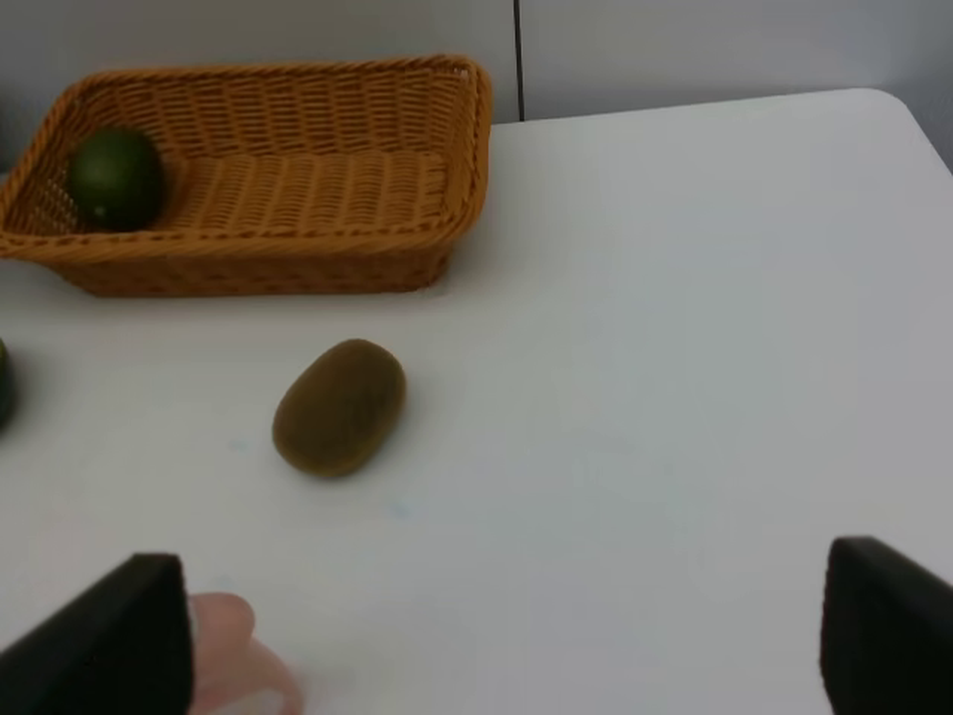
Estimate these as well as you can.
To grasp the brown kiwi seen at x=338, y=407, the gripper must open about 3.1 inches.
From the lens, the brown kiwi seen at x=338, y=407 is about 17.9 inches away.
